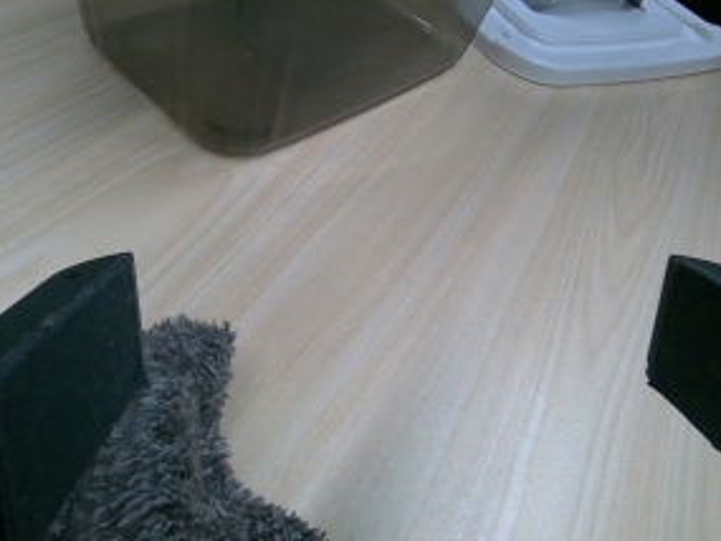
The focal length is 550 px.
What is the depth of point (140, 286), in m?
0.189
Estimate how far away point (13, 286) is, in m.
0.181
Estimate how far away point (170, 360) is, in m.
0.146
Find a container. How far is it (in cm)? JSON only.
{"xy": [269, 29], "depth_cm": 19.5}
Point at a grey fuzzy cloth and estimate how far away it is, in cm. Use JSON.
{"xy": [158, 491], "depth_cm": 10.6}
